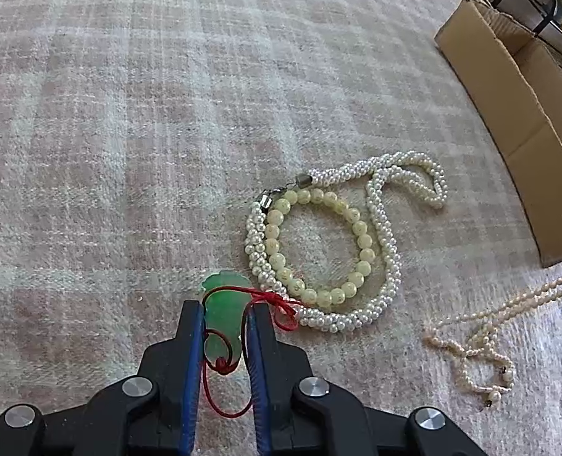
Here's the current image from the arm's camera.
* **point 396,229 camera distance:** 0.213 m
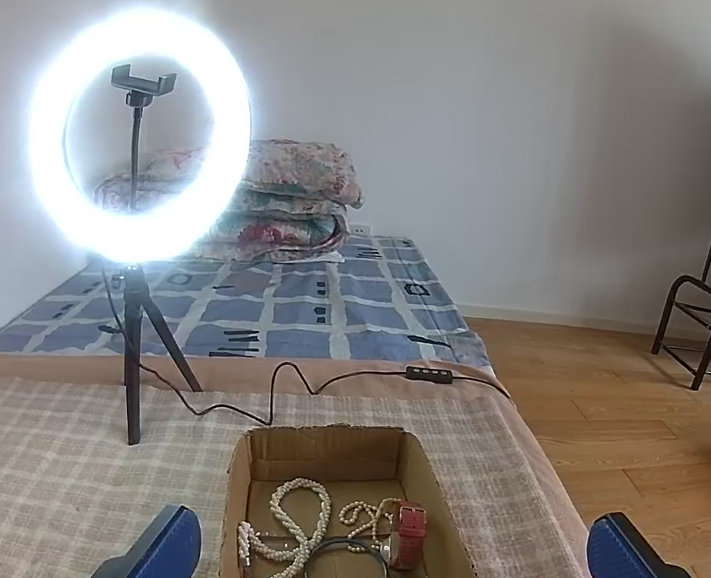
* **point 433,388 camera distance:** 0.650 m
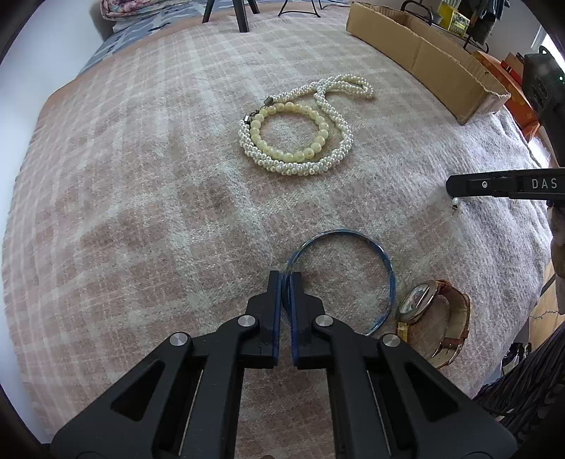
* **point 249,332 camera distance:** 0.068 m
